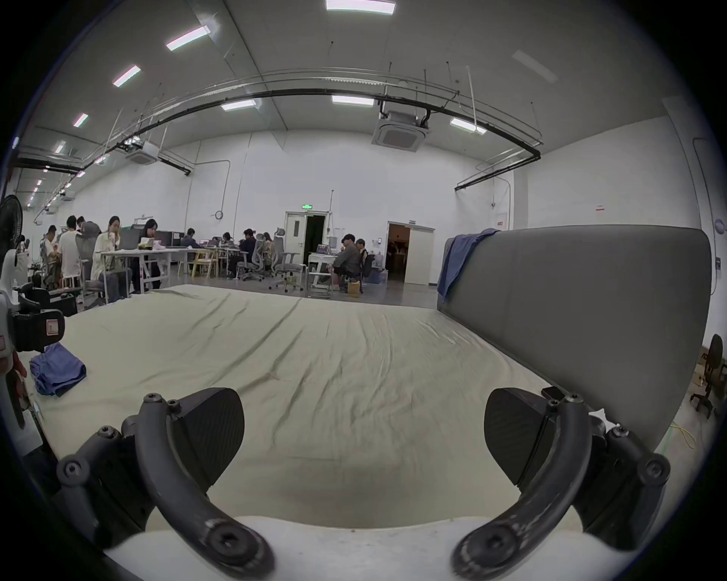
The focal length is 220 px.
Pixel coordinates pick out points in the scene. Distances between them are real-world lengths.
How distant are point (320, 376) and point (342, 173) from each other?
747.1 centimetres

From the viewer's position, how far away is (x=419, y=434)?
34.3 centimetres

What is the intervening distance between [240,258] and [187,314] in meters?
4.42

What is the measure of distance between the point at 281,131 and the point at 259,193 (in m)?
2.30

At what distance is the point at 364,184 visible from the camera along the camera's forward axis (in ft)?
22.19

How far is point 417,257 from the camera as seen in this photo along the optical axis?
289.16 inches

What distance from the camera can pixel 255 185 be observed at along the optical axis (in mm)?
6435

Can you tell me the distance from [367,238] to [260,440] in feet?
23.36

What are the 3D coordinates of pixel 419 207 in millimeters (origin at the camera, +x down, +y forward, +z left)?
(-2907, 7024, -1972)

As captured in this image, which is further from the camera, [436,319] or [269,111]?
[269,111]

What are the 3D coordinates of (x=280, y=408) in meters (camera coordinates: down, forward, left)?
(0.239, 0.375, 0.169)

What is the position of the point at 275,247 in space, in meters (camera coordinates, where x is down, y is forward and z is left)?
(-0.844, 3.961, 1.729)

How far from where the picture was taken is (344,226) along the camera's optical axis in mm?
6978

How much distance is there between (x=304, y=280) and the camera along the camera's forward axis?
4649 mm

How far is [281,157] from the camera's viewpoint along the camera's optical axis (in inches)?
249.65

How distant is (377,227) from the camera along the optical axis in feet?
23.18

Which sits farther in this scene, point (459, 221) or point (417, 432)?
point (459, 221)

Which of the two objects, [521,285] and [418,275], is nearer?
[521,285]

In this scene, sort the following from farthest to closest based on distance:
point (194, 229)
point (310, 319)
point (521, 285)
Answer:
point (194, 229) > point (310, 319) > point (521, 285)

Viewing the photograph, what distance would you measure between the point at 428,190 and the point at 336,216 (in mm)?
3394

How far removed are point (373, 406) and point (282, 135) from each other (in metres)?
8.32

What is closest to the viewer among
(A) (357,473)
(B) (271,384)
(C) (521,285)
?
(A) (357,473)

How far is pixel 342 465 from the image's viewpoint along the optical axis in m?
0.26
